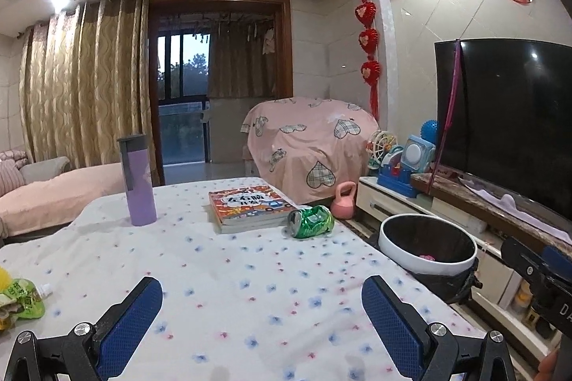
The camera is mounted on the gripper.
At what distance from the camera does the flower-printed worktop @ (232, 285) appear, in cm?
About 32.2 cm from the camera.
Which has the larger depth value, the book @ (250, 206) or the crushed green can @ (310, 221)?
The book, it's more distant.
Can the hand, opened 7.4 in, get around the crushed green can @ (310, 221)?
Yes.
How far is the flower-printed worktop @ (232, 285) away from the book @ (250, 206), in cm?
About 22.9 cm, straight-line.
